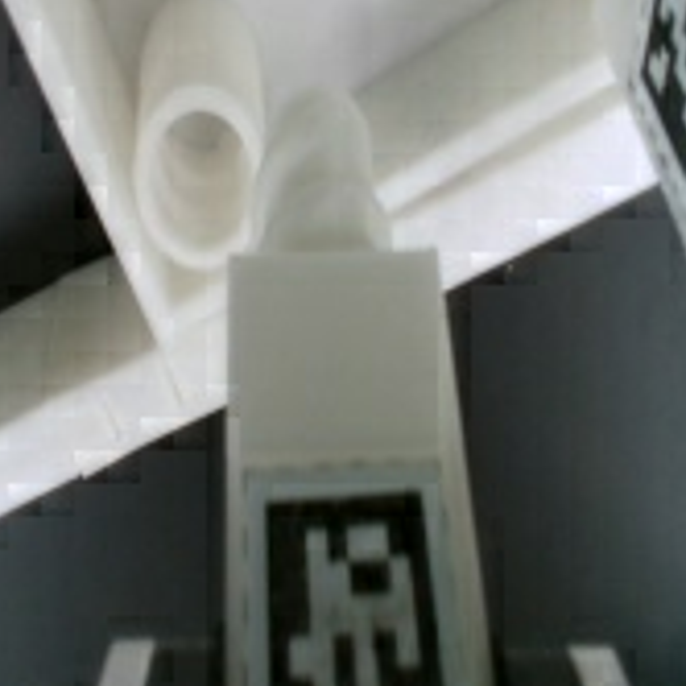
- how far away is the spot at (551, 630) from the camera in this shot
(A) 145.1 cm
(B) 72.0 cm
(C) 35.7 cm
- C
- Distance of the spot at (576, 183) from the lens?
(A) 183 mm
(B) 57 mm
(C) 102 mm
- A
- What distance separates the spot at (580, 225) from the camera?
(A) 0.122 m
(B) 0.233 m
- B
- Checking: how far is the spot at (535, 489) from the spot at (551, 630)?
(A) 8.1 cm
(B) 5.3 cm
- A
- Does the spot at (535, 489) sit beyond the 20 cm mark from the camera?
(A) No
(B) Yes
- B
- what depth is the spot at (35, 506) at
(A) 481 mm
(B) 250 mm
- B
